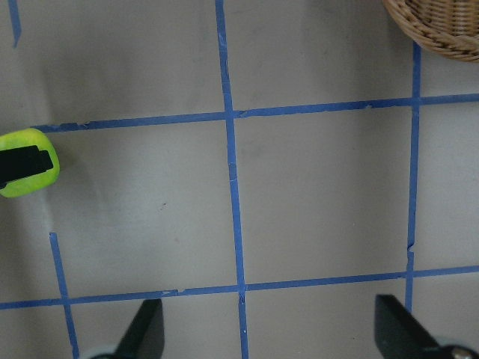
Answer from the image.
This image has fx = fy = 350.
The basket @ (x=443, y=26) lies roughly 41.9 centimetres from the fingertips.
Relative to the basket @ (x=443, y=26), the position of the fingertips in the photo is lower.
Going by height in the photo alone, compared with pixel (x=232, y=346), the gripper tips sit higher.
